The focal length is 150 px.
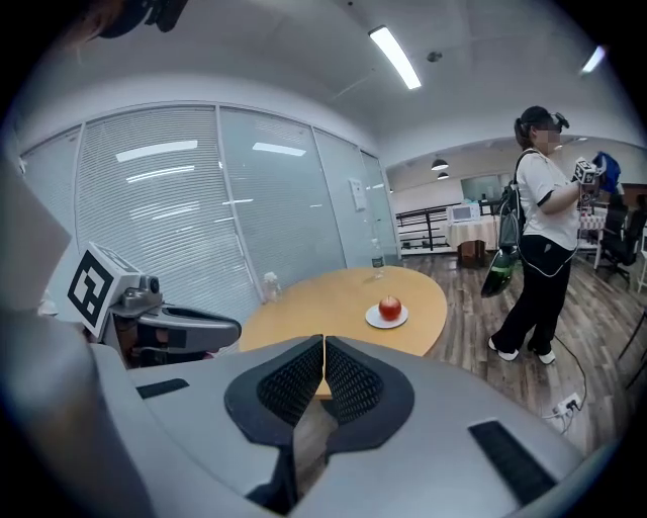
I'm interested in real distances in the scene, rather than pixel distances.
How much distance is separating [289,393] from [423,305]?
602mm

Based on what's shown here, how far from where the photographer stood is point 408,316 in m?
0.478

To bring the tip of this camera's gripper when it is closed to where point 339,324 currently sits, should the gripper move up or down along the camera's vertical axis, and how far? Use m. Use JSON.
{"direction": "down", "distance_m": 0.190}

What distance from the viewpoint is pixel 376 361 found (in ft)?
0.221

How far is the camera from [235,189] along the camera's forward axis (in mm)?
954

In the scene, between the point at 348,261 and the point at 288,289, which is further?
the point at 348,261

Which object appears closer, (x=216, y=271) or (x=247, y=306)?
(x=216, y=271)

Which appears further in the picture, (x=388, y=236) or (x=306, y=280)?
(x=388, y=236)

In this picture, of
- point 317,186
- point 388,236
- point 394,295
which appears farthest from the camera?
point 388,236

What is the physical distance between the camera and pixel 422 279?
0.700m

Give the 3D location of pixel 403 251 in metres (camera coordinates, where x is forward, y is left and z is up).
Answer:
(3.432, -1.902, 0.212)

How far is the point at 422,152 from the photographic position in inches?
95.25

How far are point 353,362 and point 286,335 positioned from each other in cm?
57.2

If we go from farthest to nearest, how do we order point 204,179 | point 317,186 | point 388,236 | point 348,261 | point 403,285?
point 388,236 → point 348,261 → point 317,186 → point 204,179 → point 403,285

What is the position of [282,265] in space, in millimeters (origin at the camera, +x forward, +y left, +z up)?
(1238, 351, -45)

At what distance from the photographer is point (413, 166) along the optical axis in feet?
11.978

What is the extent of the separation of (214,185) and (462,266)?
334.0cm

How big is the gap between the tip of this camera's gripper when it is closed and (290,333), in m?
0.537

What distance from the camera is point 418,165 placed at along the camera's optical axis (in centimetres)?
357.5

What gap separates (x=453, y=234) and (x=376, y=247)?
192.5cm

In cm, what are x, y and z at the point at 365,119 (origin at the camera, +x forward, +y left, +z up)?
(262.2, -90.0, 311.6)

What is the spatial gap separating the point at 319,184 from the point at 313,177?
10.2cm

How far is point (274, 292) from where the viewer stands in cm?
89.3

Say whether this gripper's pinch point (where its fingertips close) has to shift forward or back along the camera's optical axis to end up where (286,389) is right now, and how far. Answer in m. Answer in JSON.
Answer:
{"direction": "back", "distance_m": 0.044}

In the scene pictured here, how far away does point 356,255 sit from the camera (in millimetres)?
2025

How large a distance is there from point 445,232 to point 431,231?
1085 mm

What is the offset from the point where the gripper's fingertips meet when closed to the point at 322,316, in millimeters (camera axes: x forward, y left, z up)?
(531, 1, -189)
